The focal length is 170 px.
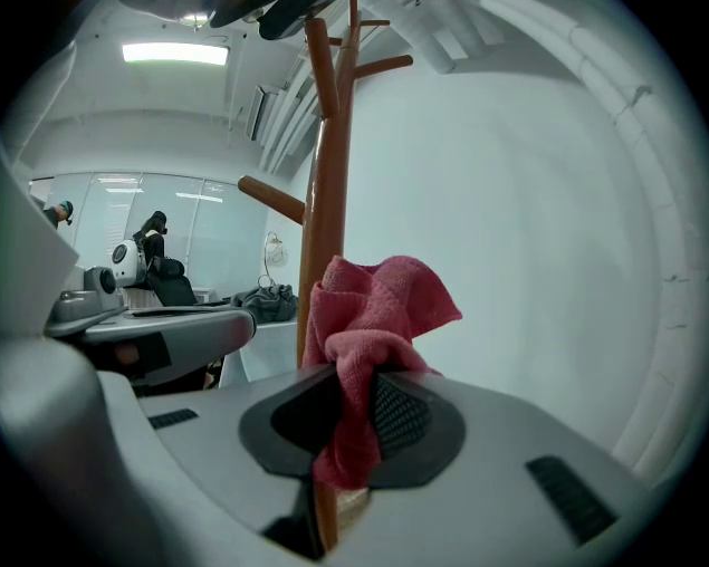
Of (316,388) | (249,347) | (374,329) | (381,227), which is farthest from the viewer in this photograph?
(381,227)

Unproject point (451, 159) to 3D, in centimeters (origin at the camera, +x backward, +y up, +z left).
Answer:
(-43.5, 42.1, -32.4)

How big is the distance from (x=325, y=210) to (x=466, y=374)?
554 millimetres

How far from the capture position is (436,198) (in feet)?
1.60

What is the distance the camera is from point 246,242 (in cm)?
152.9

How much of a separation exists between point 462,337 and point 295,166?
238.7cm

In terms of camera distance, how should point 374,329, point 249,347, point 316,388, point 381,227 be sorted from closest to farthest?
1. point 316,388
2. point 374,329
3. point 249,347
4. point 381,227

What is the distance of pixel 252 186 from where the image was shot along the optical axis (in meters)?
0.14

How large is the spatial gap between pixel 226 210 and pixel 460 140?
6.185 ft

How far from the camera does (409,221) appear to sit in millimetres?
570

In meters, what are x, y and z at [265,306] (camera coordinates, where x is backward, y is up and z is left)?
(-0.446, -0.065, 0.254)

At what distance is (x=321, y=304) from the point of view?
10.4cm

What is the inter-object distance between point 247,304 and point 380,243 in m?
0.52

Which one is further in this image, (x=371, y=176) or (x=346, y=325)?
(x=371, y=176)

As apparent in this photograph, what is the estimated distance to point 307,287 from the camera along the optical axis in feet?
0.40

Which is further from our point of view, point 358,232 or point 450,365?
point 358,232

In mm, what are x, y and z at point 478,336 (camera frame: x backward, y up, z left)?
(-386, -148, -340)

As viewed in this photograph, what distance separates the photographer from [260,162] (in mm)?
1521

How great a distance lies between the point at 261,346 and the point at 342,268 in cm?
40.9

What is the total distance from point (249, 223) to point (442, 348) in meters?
1.92

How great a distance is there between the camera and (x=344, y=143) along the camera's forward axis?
0.419 feet

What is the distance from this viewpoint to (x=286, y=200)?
13.6 centimetres

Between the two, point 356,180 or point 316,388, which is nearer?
point 316,388
